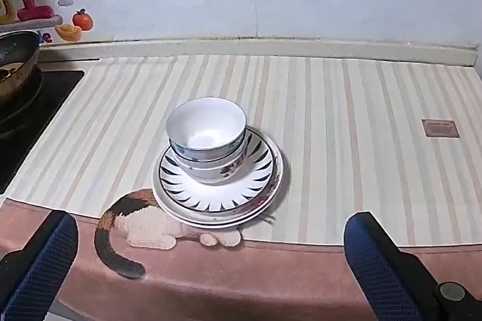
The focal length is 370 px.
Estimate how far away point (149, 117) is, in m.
0.788
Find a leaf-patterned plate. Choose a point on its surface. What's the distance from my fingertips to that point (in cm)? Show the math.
Where the fingertips would meet: pixel (219, 218), depth ≈ 12.9 cm
Leaf-patterned plate: pixel (226, 204), depth ≈ 56.2 cm
Forward = object depth - fingertip depth = 56.2 - 12.9 = 43.3 cm
Right of the fingertips ≈ 1.5 cm
Down from the fingertips ≈ 10.0 cm
Distance = √(forward² + right² + down²) = √(43.3² + 1.5² + 10.0²) = 44.5 cm
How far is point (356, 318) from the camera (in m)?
0.467
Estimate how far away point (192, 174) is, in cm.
57.3
